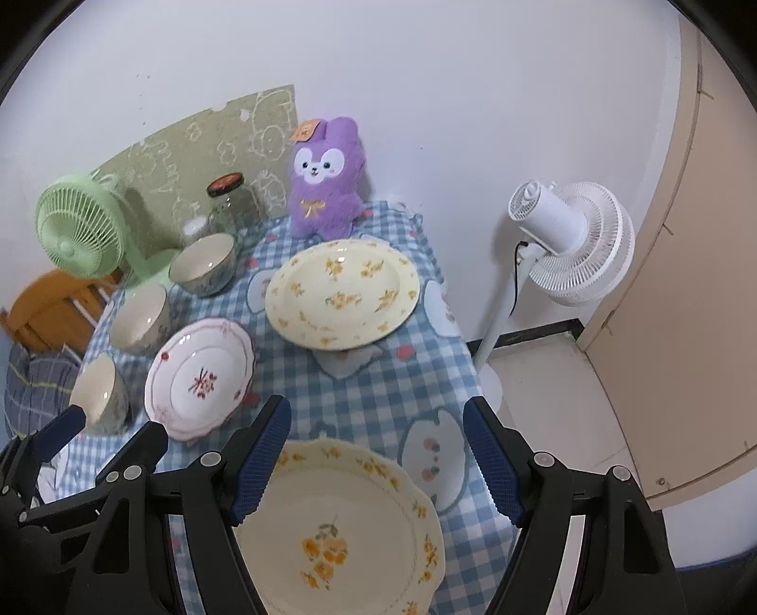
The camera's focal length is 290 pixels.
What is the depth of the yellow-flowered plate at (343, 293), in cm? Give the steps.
Real size ≈ 20.5 cm
Edge pixels: (266, 313), (417, 275)
Size in the image = √((417 - 266)² + (313 - 275)²) = 156 px
Depth = focal length · real size / size in the image = 290 · 20.5 / 156 = 38.1 cm
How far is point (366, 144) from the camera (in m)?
0.483
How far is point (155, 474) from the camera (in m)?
0.065
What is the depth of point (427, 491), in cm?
24.5
